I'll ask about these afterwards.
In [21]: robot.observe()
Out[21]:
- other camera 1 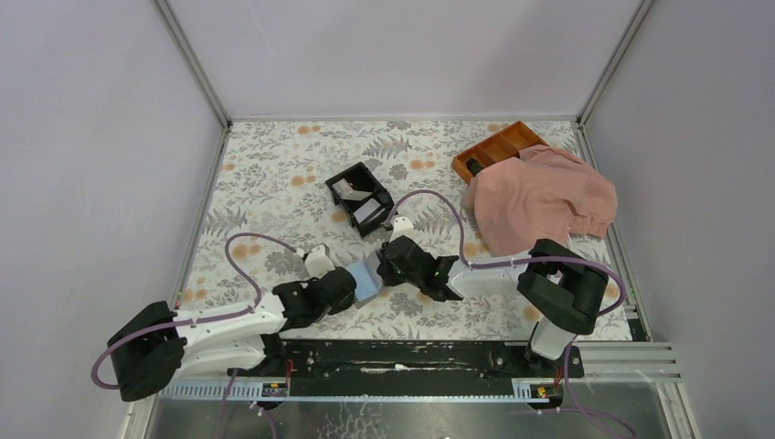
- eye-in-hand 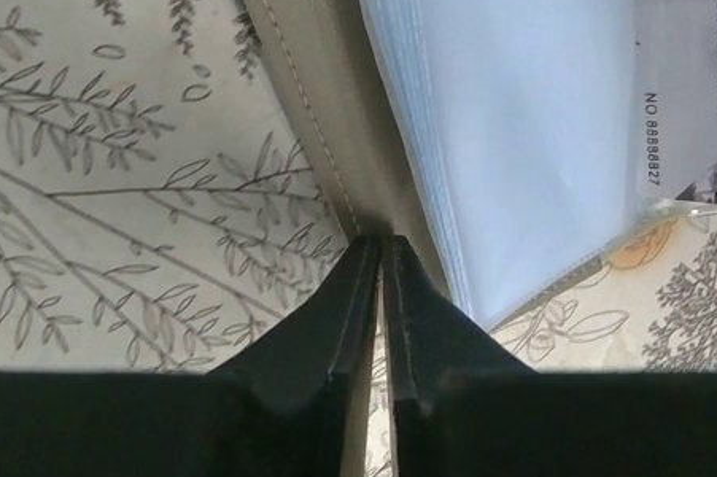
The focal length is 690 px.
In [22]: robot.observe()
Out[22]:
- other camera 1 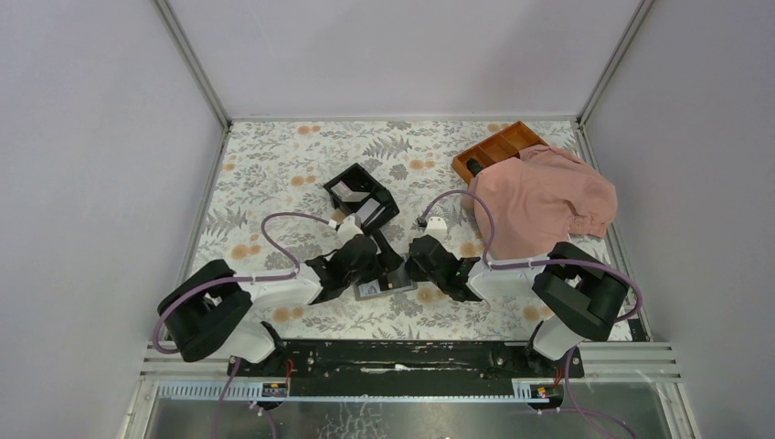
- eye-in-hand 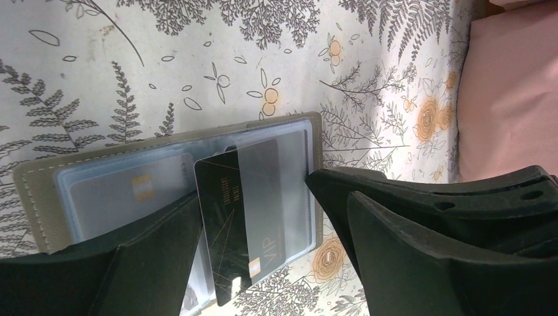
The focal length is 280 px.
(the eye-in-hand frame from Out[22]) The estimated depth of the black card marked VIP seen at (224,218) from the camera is 5.9 inches.
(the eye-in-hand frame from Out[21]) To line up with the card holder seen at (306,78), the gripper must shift left.
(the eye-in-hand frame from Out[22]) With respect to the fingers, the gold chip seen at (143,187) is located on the left.
